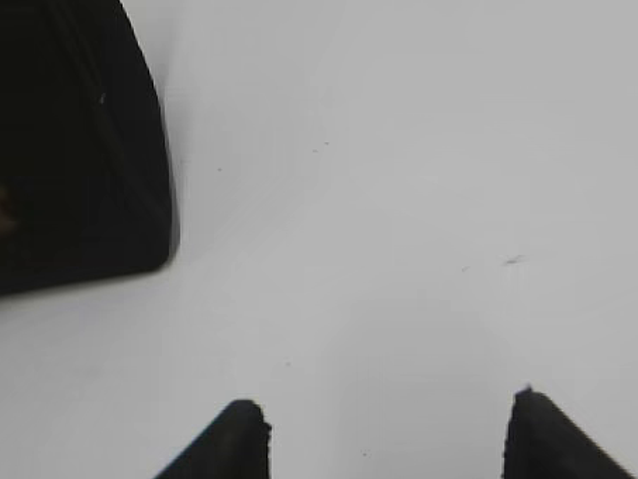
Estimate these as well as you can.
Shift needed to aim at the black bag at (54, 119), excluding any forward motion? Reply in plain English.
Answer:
Move 14.9cm left and 2.0cm up to align with the black bag at (54, 119).
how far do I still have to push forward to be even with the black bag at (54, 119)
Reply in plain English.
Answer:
Around 22.9cm to go.
